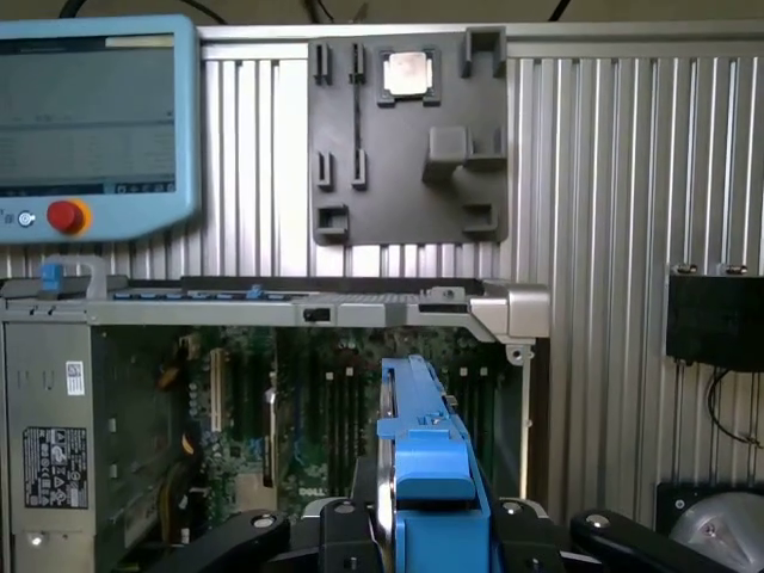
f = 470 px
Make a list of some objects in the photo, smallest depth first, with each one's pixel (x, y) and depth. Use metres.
1. black box: [713, 320]; 0.422 m
2. green motherboard: [285, 417]; 0.457 m

